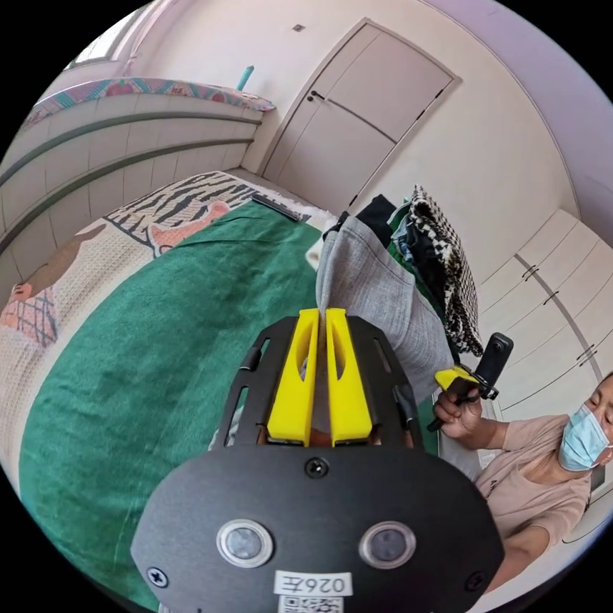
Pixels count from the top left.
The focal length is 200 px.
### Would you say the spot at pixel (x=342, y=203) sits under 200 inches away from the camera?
Yes

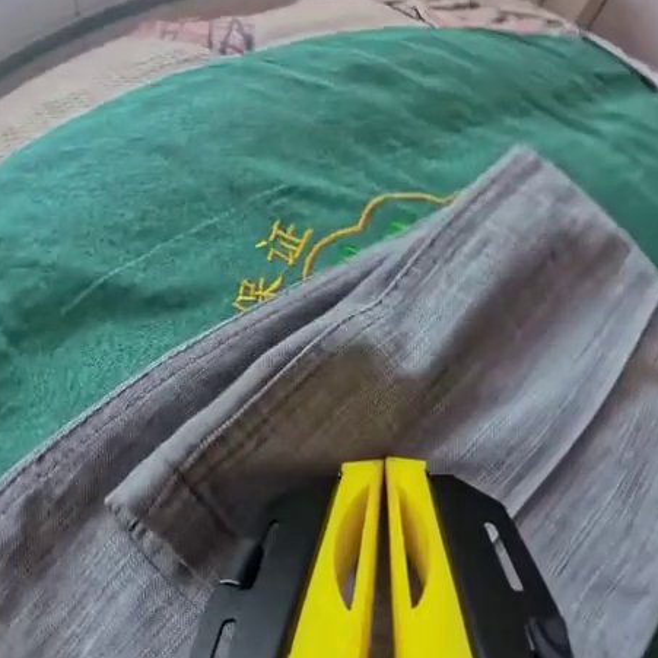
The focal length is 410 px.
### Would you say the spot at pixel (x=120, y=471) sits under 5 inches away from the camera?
No

